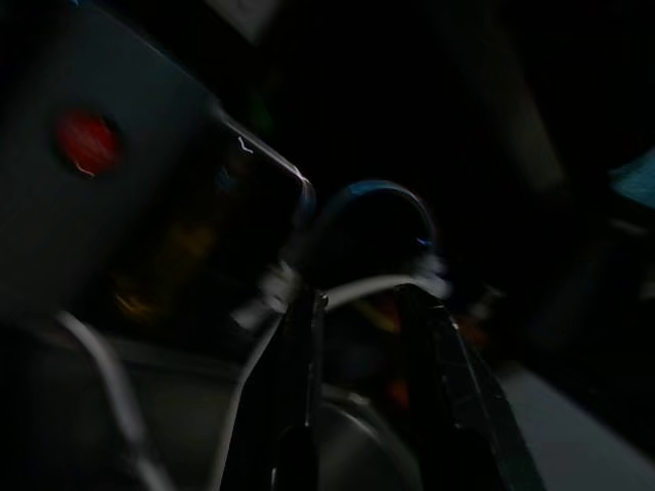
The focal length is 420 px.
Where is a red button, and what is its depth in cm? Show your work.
Pixel: (87, 143)
Endpoints: (68, 158), (107, 124)
Span in the image = √((107 − 68)² + (158 − 124)²) = 52 px
Real span ≈ 3.5 cm
Distance from the camera = focal length × real span ÷ span in the image = 420 × 3.5 ÷ 52 = 28.3 cm
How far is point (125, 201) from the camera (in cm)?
33.9
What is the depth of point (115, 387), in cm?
41.9
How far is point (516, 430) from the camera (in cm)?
7.7
